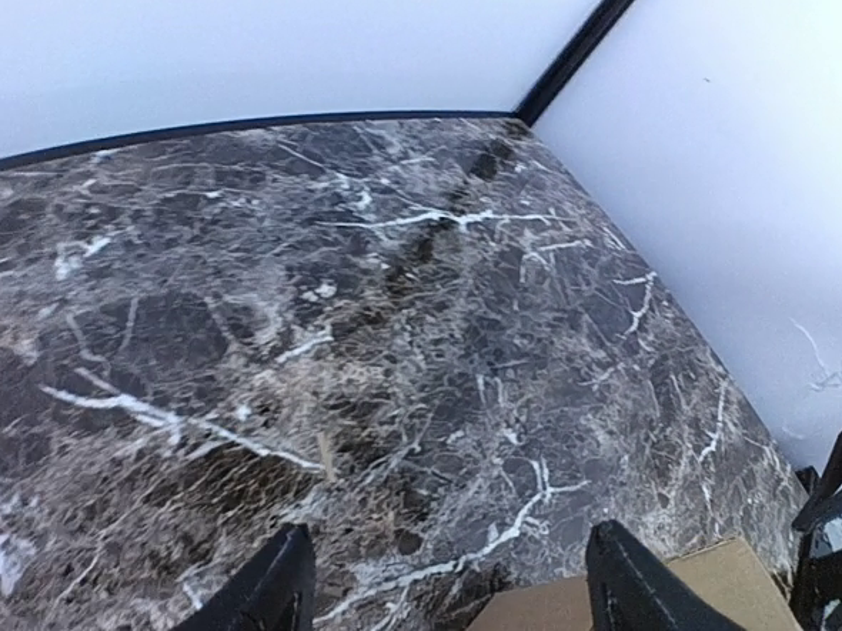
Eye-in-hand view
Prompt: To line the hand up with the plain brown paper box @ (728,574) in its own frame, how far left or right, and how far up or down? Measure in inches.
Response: 4.0 inches to the right, then 2.5 inches down

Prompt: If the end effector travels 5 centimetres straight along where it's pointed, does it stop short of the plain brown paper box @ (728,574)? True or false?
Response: false

